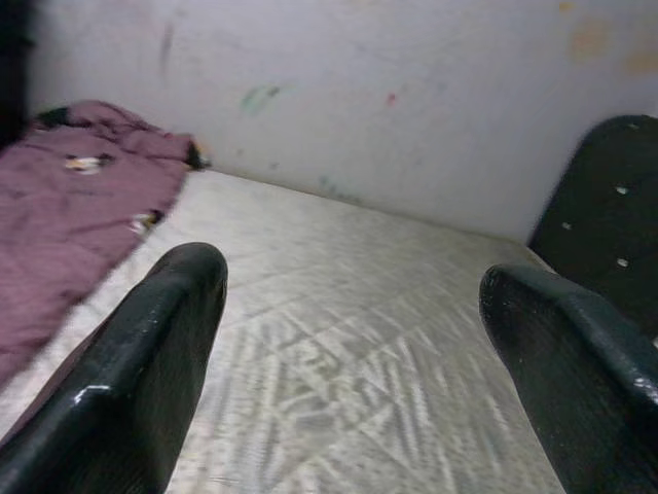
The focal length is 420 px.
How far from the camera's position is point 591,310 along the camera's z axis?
0.071 meters

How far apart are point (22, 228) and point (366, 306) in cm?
70.0

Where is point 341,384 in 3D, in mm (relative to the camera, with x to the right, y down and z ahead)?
(17, 229, 696)

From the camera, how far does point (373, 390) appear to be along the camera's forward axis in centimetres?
70.3

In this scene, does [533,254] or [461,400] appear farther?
[533,254]

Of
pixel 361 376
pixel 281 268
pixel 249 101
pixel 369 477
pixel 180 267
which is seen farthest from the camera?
pixel 249 101

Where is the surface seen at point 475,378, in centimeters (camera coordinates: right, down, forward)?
(27.8, 25.4, 80.6)

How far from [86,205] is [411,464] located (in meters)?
0.836

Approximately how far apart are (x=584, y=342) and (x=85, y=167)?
1222 millimetres

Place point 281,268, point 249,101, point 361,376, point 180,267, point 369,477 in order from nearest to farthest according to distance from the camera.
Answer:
point 180,267
point 369,477
point 361,376
point 281,268
point 249,101

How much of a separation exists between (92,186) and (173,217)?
0.651 ft

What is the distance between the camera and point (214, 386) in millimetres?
622

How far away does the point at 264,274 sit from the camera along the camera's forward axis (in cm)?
92.8

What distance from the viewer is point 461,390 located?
0.759 meters

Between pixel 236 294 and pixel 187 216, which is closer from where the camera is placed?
pixel 236 294

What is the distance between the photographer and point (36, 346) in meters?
0.586

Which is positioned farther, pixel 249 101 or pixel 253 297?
pixel 249 101

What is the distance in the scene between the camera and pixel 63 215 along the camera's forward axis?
2.835 feet

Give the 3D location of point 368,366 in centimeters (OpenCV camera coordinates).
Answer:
(6.7, 21.6, 75.3)

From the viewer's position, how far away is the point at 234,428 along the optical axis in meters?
0.569

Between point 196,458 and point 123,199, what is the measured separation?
68.4 cm

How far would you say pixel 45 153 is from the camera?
106.7cm
